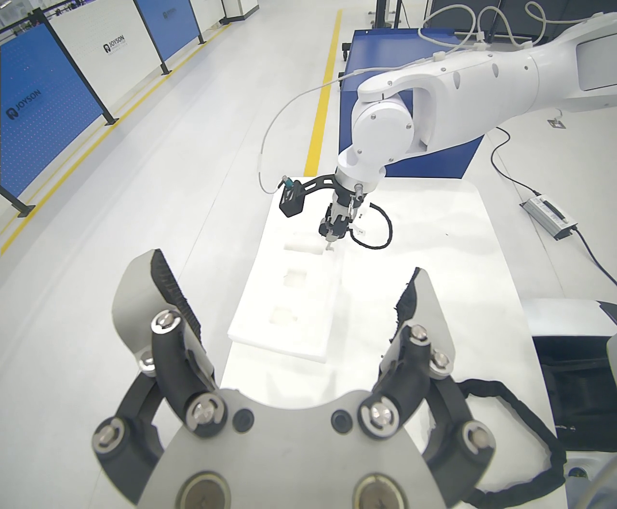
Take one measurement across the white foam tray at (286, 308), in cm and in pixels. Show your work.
True size ≈ 20.0 cm
Opposite edges: (255, 261), (339, 280)
Apparent size = √((339 − 255)² + (280 − 261)²) = 86 px
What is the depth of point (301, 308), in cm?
47.5
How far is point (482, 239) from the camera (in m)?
0.552
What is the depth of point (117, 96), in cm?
273.6
